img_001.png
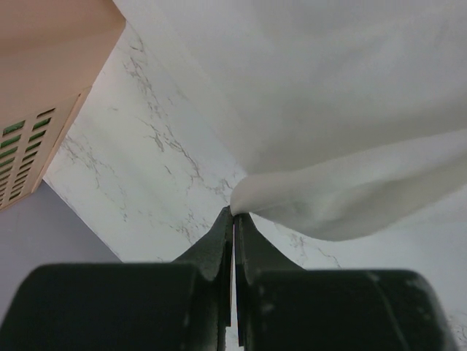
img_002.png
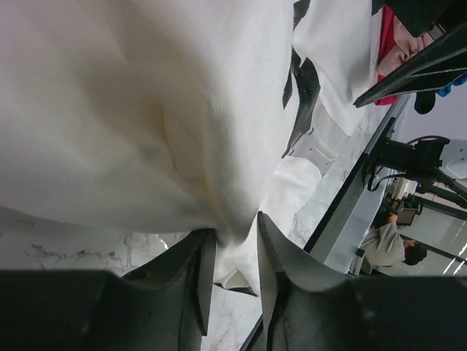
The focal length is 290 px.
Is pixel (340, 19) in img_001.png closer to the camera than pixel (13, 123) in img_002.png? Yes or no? no
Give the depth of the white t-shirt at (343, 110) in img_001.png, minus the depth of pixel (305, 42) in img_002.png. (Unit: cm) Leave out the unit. -7.4
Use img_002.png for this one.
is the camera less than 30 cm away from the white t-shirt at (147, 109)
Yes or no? yes
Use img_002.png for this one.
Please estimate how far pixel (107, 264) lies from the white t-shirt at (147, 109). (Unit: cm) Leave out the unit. 7.7
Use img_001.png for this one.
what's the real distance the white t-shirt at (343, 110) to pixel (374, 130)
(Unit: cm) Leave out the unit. 1.5
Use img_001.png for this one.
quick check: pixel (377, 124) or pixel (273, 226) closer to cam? pixel (377, 124)
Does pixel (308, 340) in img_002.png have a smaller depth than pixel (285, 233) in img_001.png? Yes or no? yes
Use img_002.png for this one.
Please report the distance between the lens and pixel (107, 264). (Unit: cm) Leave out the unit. 13.4
